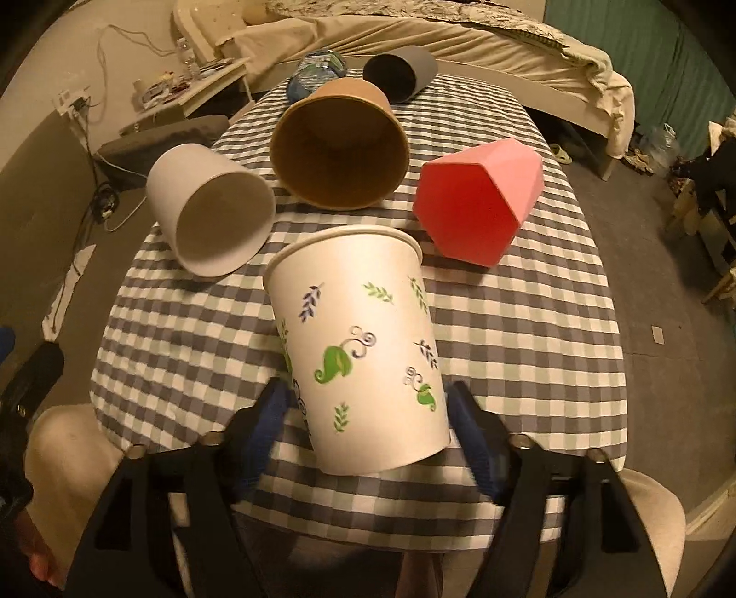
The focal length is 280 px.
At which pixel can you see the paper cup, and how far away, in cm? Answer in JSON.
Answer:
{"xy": [364, 350], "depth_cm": 8.9}

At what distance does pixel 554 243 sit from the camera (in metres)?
0.176

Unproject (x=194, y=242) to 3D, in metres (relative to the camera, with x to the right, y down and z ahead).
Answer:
(-0.119, -0.046, 0.165)

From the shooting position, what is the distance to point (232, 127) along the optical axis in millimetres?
278

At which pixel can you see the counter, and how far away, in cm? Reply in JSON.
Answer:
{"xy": [528, 331], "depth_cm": 14.8}

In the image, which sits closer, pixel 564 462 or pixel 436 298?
pixel 564 462

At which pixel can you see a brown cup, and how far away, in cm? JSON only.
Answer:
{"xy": [341, 147], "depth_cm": 21.4}

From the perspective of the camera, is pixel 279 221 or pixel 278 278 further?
pixel 279 221

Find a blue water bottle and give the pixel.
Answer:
(318, 69)

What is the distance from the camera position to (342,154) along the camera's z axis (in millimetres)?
213

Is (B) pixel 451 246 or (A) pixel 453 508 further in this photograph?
(B) pixel 451 246

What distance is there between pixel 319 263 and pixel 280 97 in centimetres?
38.2

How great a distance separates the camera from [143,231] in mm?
502

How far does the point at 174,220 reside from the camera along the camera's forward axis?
12.2 cm

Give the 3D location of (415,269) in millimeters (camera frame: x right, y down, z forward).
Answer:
(18, -15, 108)

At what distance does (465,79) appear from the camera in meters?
0.338

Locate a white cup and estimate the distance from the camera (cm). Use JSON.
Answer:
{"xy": [212, 212], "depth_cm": 18.2}

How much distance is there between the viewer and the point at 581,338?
0.143m

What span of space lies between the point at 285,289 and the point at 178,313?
117 mm

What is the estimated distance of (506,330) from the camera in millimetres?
149

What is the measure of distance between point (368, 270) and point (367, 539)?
4.91 inches

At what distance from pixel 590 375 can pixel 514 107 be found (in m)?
0.371

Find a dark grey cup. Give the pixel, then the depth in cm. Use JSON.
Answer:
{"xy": [399, 74], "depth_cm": 25.1}
